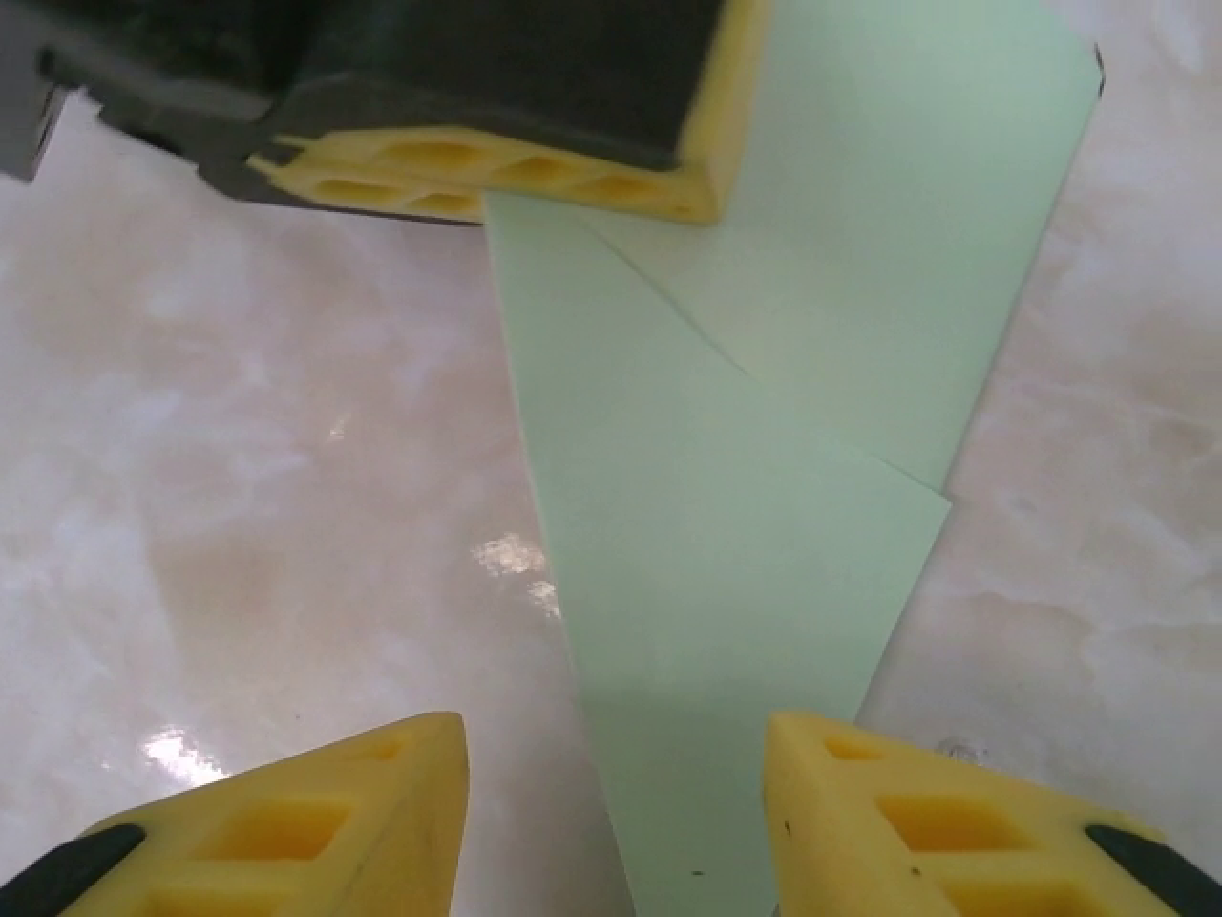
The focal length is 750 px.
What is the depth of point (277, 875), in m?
0.058
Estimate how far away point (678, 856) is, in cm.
11.6
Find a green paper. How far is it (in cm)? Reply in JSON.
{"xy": [736, 553], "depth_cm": 12.9}
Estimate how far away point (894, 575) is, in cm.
12.6
